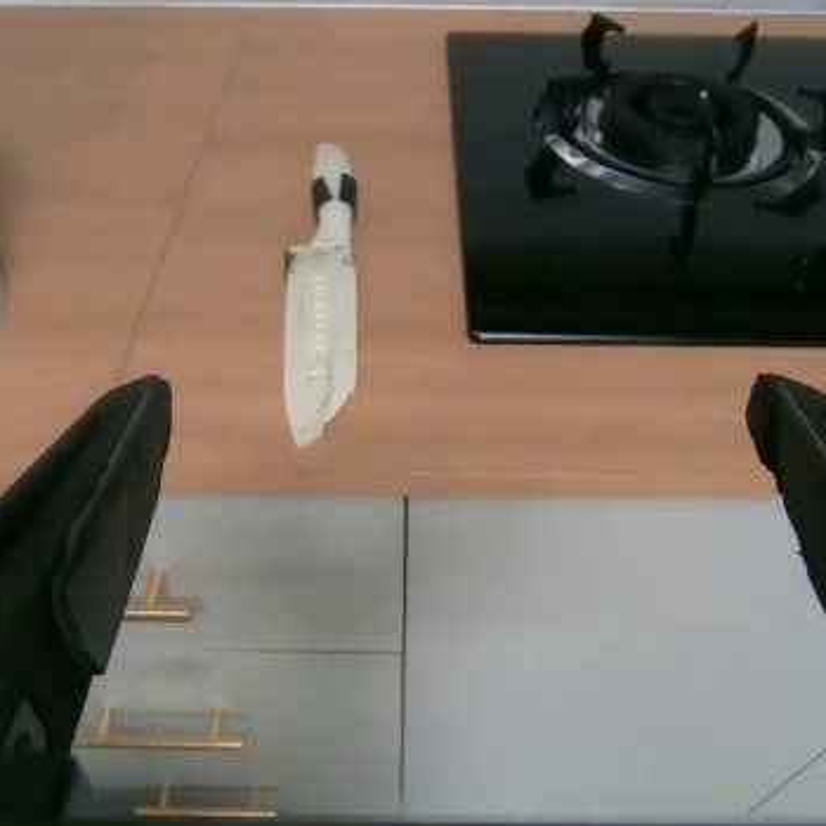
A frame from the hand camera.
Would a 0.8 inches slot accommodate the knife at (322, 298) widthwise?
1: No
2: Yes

1

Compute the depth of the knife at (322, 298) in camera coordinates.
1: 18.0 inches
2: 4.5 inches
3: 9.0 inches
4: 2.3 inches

1

